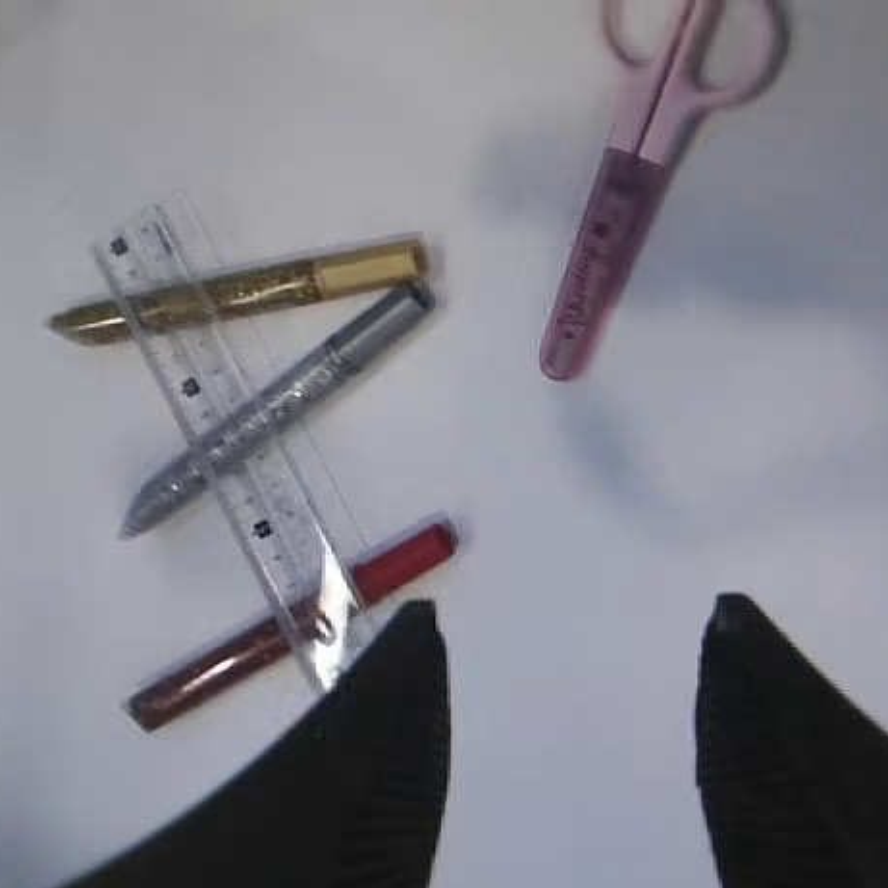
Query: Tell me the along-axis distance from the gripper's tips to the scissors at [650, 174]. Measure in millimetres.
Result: 177 millimetres
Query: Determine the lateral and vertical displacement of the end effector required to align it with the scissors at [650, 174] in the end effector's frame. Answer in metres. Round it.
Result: Right 0.03 metres, then up 0.03 metres
